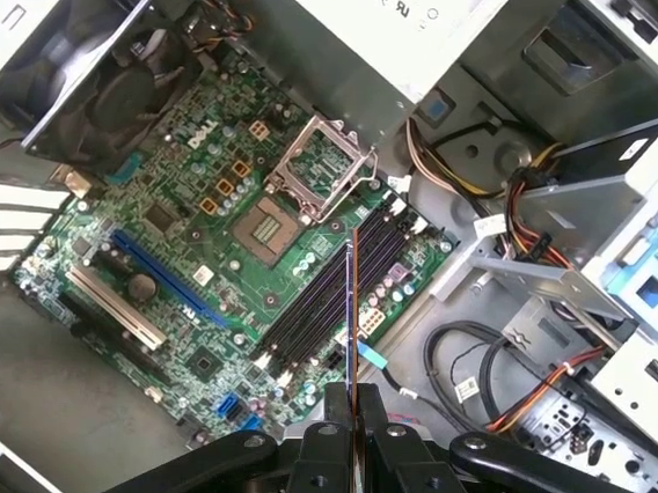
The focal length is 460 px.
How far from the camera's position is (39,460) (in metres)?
0.235

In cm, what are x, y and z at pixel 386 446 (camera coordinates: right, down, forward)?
(1.4, 4.8, 10.9)

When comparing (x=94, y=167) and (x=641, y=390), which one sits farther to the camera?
(x=94, y=167)

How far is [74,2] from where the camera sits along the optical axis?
0.197 meters

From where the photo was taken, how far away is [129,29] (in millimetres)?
203

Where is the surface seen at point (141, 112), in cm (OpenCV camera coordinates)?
(-11.2, -8.0, 27.2)

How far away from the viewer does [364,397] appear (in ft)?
0.495

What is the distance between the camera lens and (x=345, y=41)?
0.205 meters

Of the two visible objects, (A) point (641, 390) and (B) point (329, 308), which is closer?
(A) point (641, 390)

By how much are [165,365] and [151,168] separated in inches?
5.96

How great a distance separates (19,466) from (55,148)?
0.148 m

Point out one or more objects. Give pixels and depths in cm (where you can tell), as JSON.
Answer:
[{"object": "ram", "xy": [352, 309]}, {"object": "open processor socket", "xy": [267, 221], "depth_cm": 34.7}]

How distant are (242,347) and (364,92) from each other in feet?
0.691

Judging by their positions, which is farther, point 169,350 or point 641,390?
point 169,350

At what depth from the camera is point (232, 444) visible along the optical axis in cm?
10.4

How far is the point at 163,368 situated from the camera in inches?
13.75

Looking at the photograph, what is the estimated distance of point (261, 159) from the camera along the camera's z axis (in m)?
0.345

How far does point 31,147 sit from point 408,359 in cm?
29.3
